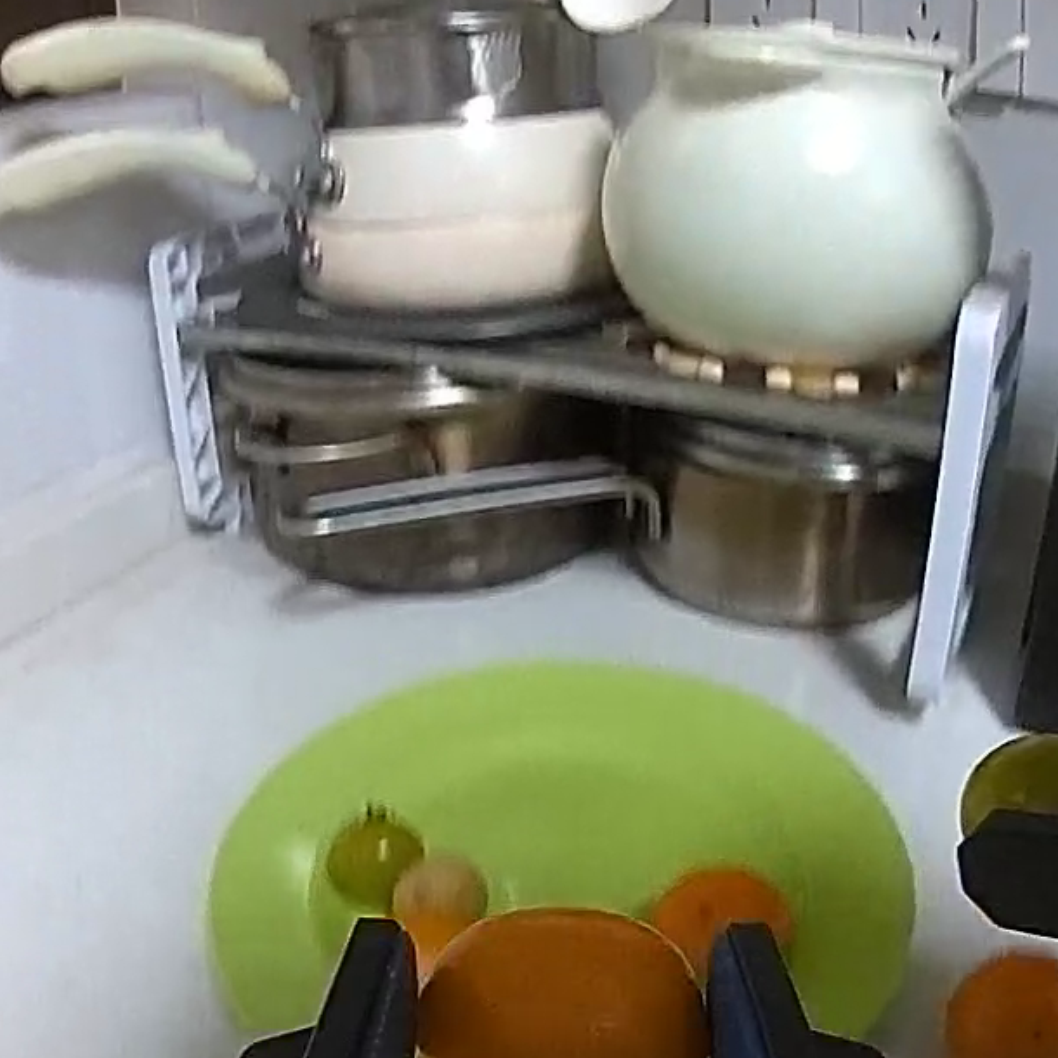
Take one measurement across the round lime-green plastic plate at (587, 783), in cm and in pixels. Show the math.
Physical size ≈ 22.4 cm
Opposite edges: (219, 847), (904, 849)
Size in pixels = √((904 - 219)² + (849 - 847)²) = 685 px
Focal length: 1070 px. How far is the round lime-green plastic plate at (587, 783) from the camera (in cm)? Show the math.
Depth = focal length × physical size / size in pixels = 1070 × 22.4 / 685 = 35.0 cm
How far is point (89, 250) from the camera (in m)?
0.469
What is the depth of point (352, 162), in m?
0.432
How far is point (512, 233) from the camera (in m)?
0.432
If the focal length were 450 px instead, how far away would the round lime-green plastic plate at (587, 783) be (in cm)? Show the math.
Depth = focal length × physical size / size in pixels = 450 × 22.4 / 685 = 14.7 cm
